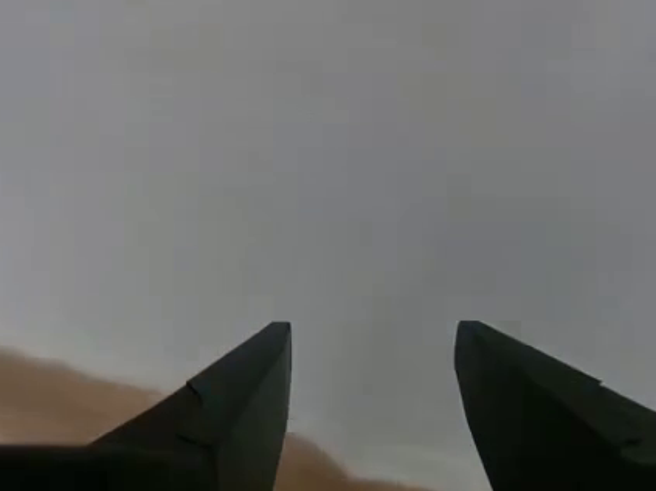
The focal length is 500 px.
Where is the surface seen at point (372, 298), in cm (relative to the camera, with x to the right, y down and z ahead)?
(1.1, 1.3, 12.5)

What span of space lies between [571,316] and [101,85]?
124 mm

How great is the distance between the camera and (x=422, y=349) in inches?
5.03

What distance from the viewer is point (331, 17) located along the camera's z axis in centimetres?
10.5

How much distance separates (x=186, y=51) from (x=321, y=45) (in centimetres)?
3.0

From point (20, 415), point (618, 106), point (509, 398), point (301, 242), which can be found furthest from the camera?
point (20, 415)

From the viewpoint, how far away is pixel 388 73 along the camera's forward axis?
107 millimetres

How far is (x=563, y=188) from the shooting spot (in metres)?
0.109

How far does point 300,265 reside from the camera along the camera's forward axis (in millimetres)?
125

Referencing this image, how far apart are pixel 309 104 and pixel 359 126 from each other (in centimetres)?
1.2

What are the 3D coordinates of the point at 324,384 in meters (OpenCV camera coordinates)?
(-0.001, 0.038, 0.136)

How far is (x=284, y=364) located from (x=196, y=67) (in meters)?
0.069

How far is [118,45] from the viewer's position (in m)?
0.115

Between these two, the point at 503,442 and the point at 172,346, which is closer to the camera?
the point at 503,442

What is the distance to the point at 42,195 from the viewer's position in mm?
132

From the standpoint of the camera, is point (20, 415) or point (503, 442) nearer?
point (503, 442)

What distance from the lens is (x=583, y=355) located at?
121 mm

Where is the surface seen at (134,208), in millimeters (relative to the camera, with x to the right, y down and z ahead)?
(-49, -9, 128)

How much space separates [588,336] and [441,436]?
4.6cm

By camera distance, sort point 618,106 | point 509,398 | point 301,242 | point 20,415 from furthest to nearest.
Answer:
point 20,415
point 301,242
point 618,106
point 509,398

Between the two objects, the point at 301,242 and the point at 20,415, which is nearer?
the point at 301,242

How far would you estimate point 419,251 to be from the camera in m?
0.119

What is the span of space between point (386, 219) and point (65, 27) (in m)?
0.086
